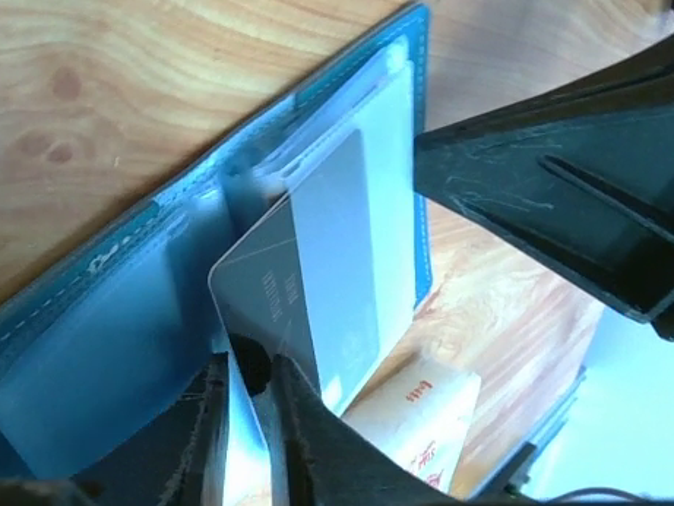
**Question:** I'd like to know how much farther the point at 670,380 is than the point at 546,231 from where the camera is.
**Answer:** 21.8 inches.

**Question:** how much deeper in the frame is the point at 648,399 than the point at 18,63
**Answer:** 26.4 inches.

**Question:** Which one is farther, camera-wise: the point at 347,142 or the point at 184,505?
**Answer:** The point at 347,142.

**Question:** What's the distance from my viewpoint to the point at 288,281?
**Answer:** 5.7 inches.

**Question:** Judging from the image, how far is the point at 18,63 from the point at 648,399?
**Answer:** 31.6 inches.

